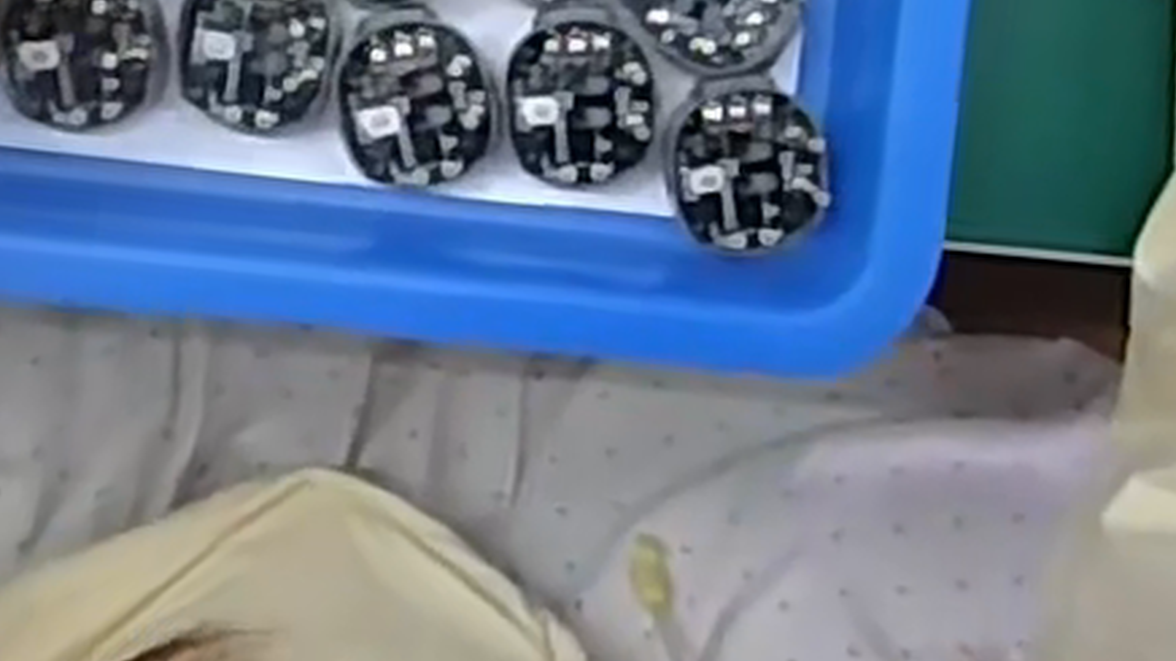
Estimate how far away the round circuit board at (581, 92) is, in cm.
28.1
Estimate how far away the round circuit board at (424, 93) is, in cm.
28.1
